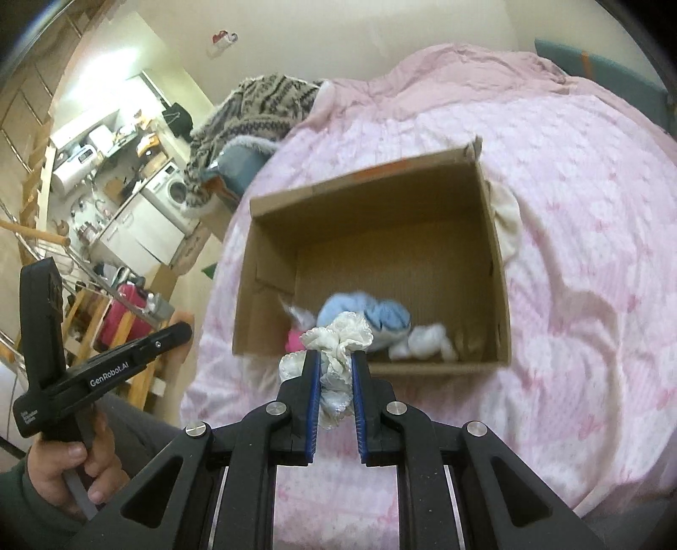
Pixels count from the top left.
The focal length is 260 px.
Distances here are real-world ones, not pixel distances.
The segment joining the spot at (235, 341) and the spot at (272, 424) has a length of 24cm.
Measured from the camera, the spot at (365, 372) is 10cm away.
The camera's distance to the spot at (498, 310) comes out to 20cm.
